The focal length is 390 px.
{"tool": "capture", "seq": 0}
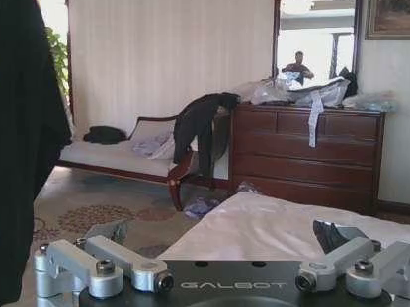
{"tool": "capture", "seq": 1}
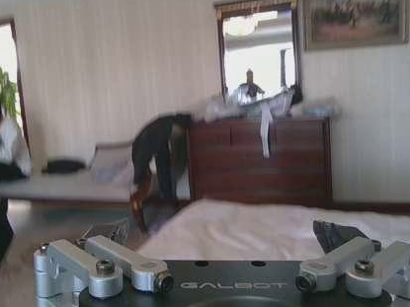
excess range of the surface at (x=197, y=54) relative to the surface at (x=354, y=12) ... 0.48 m
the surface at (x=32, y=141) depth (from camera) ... 4.36 m
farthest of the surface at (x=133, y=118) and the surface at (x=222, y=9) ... the surface at (x=133, y=118)
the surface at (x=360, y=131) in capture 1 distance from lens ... 3.23 m
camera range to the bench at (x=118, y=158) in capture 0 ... 3.42 m
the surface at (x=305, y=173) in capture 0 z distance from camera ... 2.96 m
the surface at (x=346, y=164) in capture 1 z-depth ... 3.30 m
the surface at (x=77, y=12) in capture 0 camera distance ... 4.20 m
